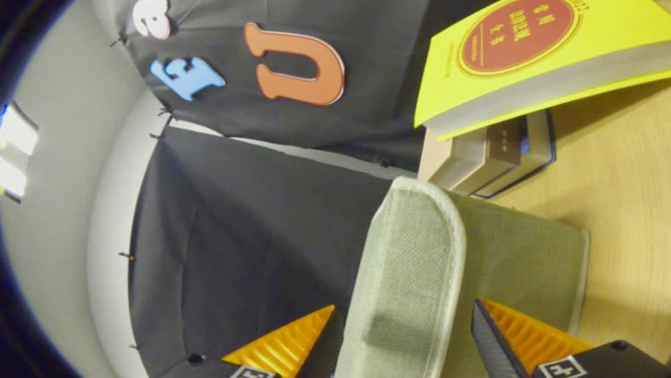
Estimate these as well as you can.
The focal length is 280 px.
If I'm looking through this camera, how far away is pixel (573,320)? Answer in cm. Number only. 13.7
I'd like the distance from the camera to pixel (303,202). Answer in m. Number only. 1.040
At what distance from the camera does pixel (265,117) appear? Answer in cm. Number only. 105.7
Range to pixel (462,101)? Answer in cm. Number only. 21.8
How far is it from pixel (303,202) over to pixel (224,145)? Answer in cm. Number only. 52.2
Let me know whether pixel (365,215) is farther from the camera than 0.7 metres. yes
